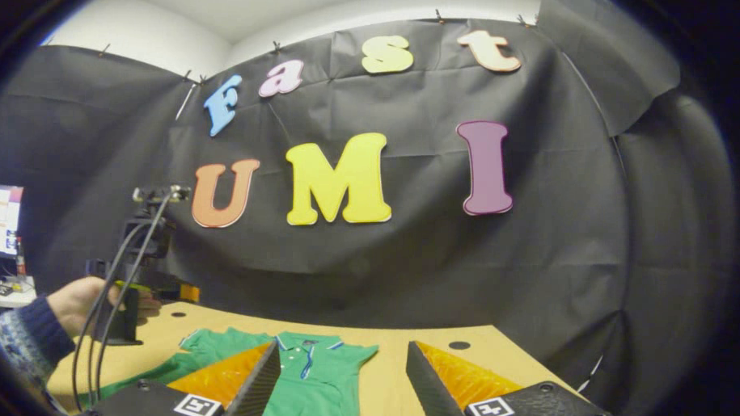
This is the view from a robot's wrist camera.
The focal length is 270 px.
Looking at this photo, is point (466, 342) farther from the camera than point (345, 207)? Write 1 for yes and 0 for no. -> 0
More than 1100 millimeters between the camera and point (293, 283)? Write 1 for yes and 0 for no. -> 0
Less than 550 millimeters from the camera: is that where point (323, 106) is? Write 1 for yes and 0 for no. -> 0
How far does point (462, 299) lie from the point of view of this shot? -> 683 millimeters
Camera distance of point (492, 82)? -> 707 millimeters
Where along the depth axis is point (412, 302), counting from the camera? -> 715 millimeters
